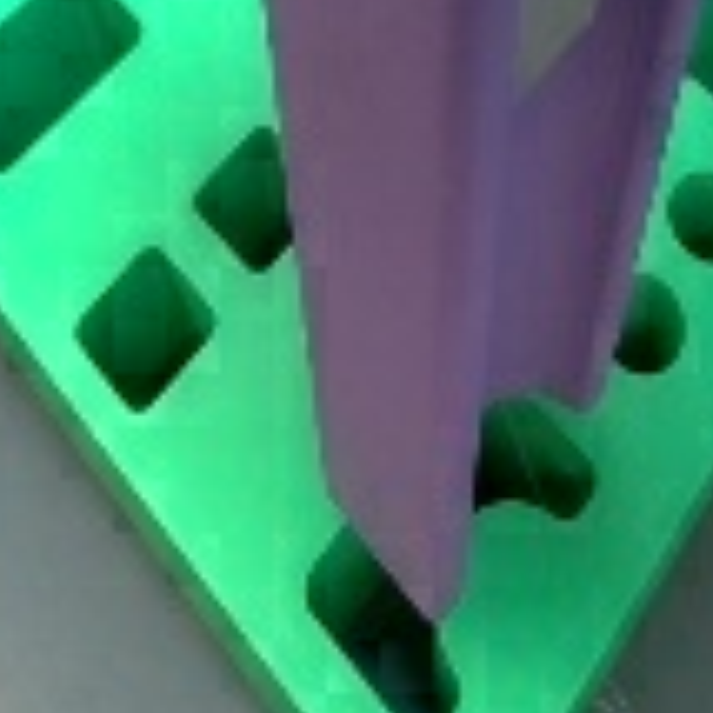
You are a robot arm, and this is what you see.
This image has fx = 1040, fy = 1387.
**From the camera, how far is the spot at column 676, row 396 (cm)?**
That's 24.6 centimetres.

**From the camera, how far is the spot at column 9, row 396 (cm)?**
That's 31.2 centimetres.

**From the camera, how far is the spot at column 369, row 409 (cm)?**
That's 18.1 centimetres.

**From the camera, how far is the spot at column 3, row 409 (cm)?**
That's 31.0 centimetres.

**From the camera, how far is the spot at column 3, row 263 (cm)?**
That's 26.9 centimetres.

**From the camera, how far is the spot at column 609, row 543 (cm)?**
That's 23.5 centimetres.

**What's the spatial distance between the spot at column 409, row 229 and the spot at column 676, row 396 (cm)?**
Somewhere around 13.1 centimetres.

